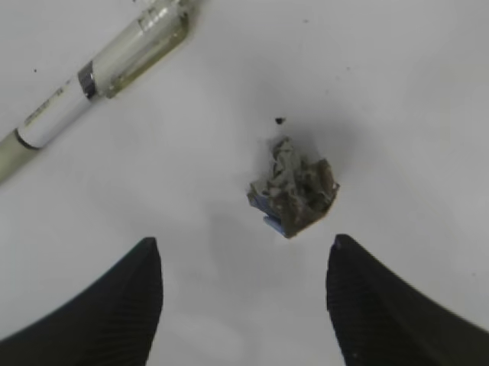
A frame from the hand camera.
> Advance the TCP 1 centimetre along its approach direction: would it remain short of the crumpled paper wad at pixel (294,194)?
yes
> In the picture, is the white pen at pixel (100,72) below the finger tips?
no
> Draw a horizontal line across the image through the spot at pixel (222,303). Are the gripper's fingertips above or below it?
above
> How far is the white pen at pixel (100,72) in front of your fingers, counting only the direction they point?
4.5 centimetres
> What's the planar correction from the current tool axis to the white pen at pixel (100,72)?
left: 5.2 centimetres and up: 4.7 centimetres
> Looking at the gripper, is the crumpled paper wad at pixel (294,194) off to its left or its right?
right
